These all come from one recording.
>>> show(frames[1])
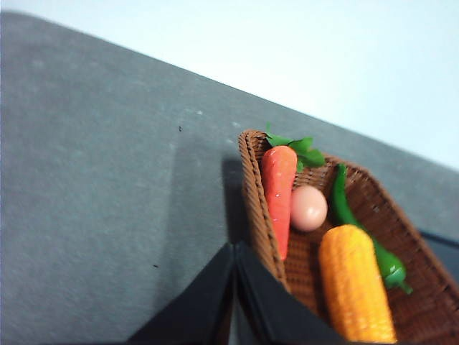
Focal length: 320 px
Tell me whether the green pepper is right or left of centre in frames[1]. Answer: Right.
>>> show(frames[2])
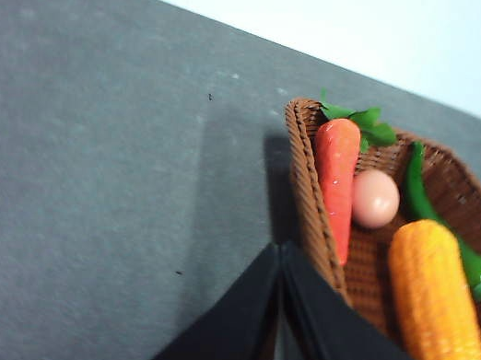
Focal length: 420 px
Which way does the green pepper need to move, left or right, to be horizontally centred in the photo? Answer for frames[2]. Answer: Left.
